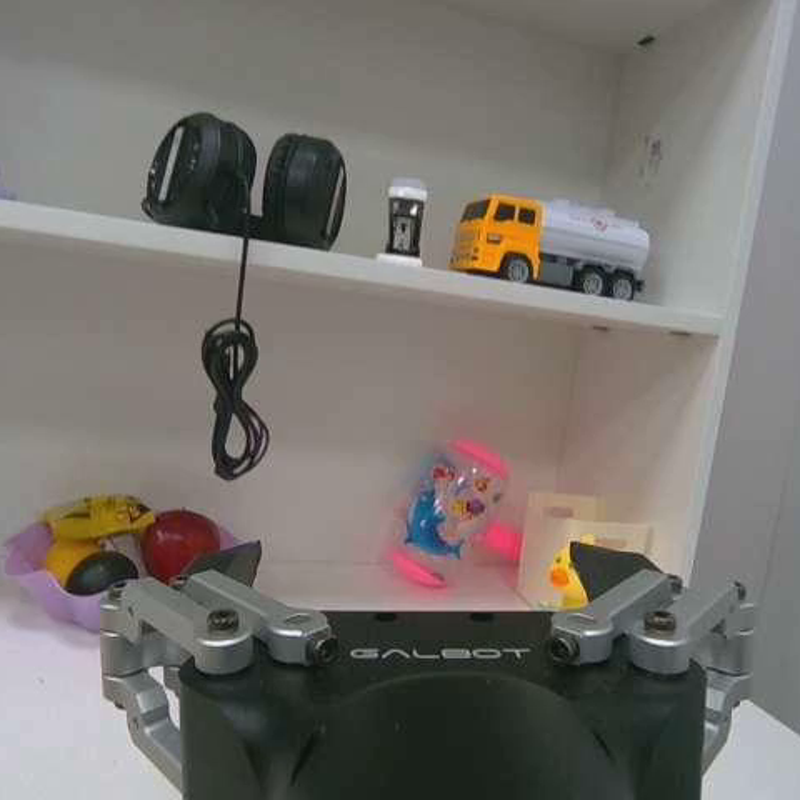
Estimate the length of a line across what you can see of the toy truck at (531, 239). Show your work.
True span ≈ 19.7 cm
Edge pixels: (459, 227), (645, 258)
Span in pixels = √((645 − 459)² + (258 − 227)²) = 189 px
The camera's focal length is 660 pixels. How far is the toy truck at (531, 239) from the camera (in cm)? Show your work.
Distance from the camera = focal length × true span ÷ span in pixels = 660 × 19.7 ÷ 189 = 68.8 cm
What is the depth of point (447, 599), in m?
0.73
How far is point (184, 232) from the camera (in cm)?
47.8
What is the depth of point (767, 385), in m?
0.95
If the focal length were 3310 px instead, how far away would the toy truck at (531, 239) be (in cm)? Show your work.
Distance from the camera = focal length × true span ÷ span in pixels = 3310 × 19.7 ÷ 189 = 345.0 cm
